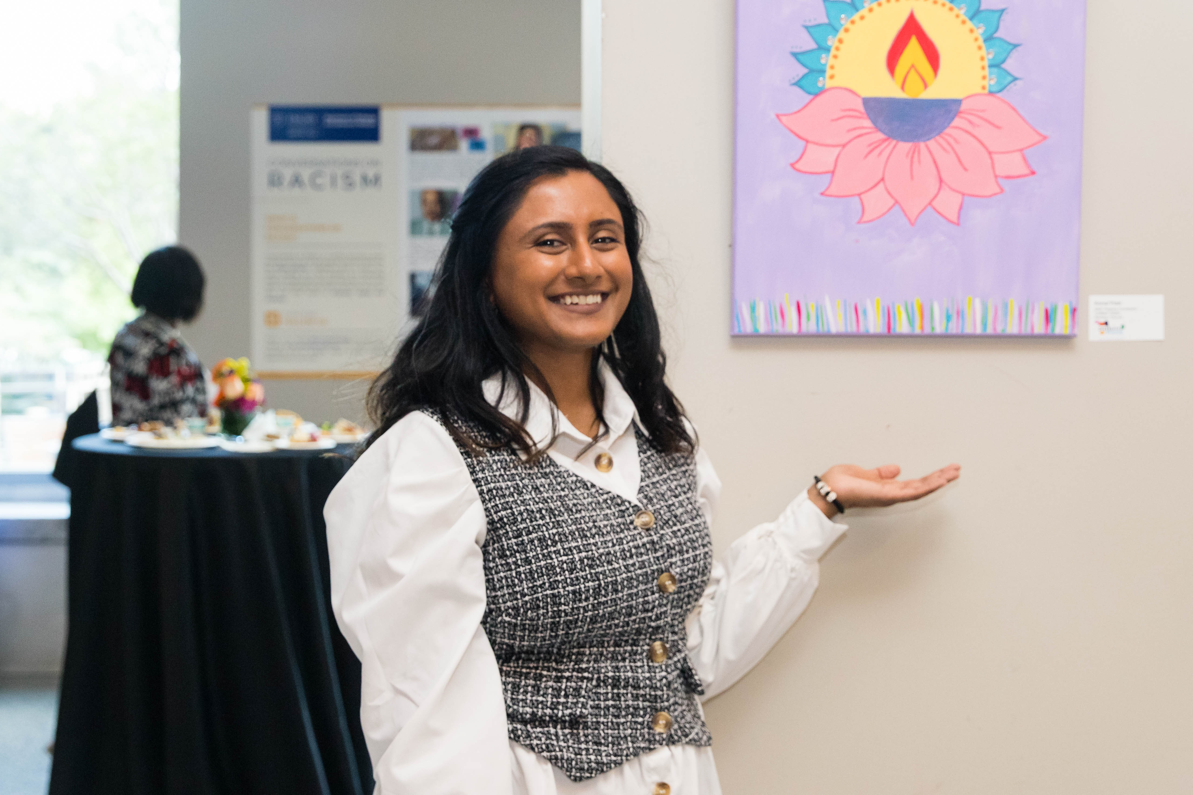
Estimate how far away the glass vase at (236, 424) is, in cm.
296.3
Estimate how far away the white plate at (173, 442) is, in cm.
260.9
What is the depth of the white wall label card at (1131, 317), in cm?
149.8
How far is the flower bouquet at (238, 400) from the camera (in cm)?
296.3
